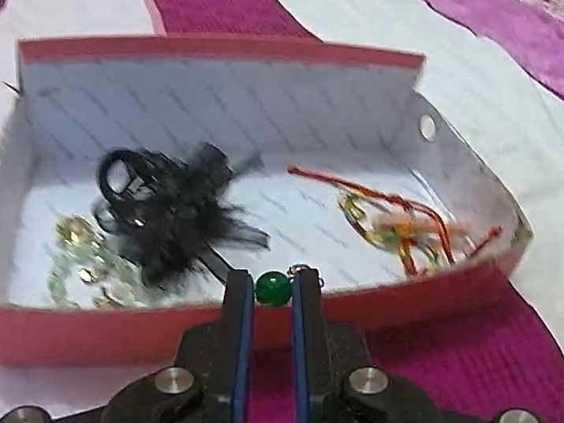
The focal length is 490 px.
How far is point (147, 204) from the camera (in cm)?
23.3
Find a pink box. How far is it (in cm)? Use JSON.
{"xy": [123, 335], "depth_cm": 17.8}
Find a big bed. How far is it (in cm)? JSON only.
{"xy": [514, 118], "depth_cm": 43.6}
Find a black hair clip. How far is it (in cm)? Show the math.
Position in the image: (168, 210)
Edge pixels: (176, 157), (185, 277)
Size in pixels = sqrt((185 - 176)^2 + (277 - 157)^2) = 120 px
Real size ≈ 6.2 cm
Depth = focal length * real size / size in pixels = 490 * 6.2 / 120 = 25.3 cm
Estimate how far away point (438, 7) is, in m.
0.77
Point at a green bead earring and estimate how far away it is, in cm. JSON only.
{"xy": [272, 286], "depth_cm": 12.8}
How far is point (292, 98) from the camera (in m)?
0.33
